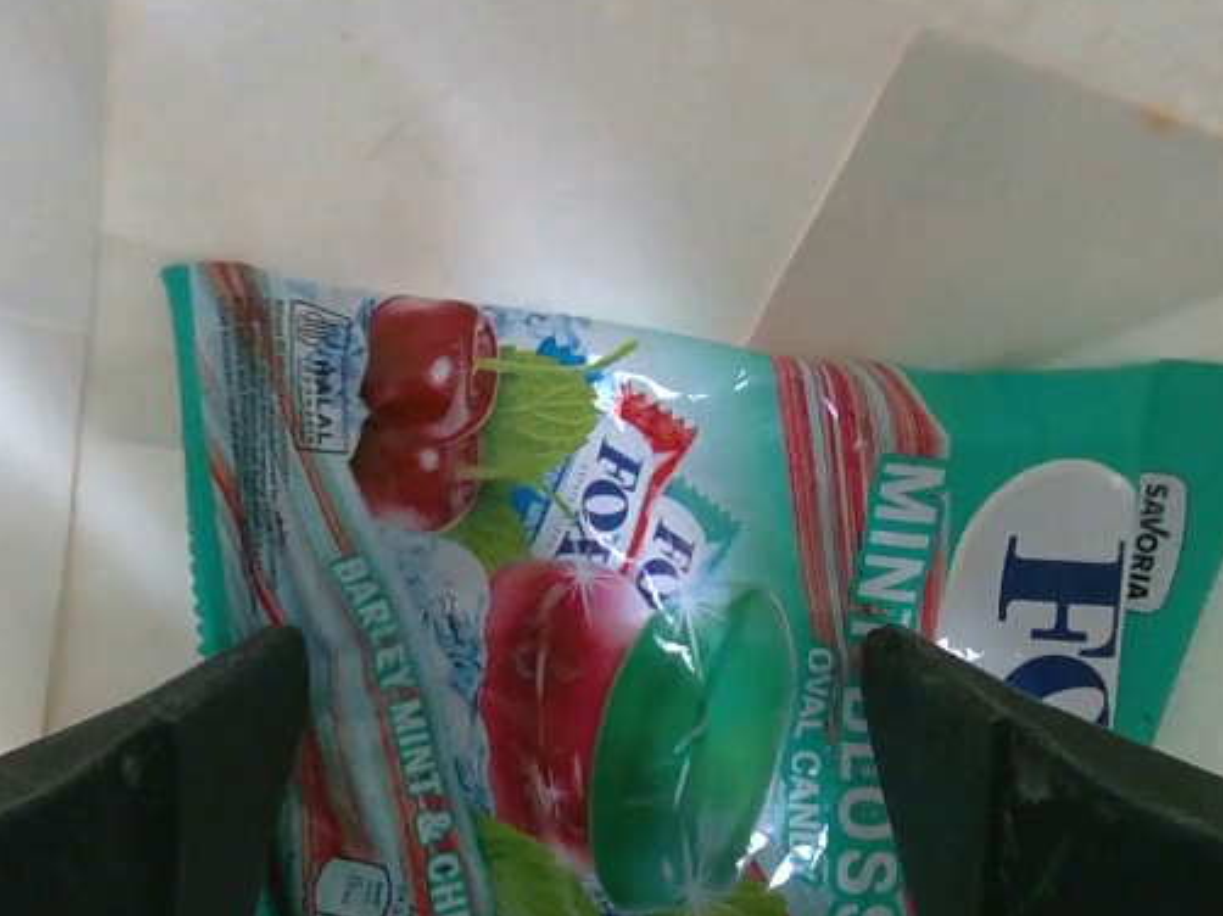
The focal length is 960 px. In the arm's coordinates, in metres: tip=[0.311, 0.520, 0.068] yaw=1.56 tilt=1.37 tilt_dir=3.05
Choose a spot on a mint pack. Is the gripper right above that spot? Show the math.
Mint pack: pixel (529, 680)
Going straight down, the gripper lands at: (583, 645)
Gap right in the picture ~ -0.011 m
Gap up in the picture ~ -0.010 m
Picture right, in the arm's axes = (cos(yaw), sin(yaw)) = (cos(1.56), sin(1.56)) = (0.011, 1.000)
Picture up, in the arm's axes = (-sin(yaw), cos(yaw)) = (-1.000, 0.011)
Move = gap right * picture right + gap up * picture up = -0.011 * (0.011, 1.000) + (-0.010) * (-1.000, 0.011) = (0.010, -0.011) m
Target = tip + move = (0.311, 0.520) + (0.010, -0.011) = (0.321, 0.509) m
Length of the move = sqrt(0.010**2 + (-0.011)**2) = 0.015 m
Lined up (within 0.02 m)? 0.015 < 0.02, so yes
